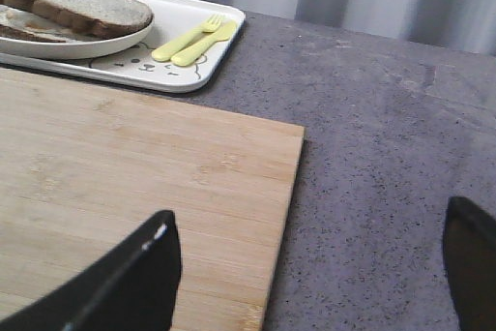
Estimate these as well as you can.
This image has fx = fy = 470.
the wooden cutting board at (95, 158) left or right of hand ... left
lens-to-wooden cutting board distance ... 35.6cm
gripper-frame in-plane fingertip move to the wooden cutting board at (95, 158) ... left: 16.2cm / down: 8.8cm
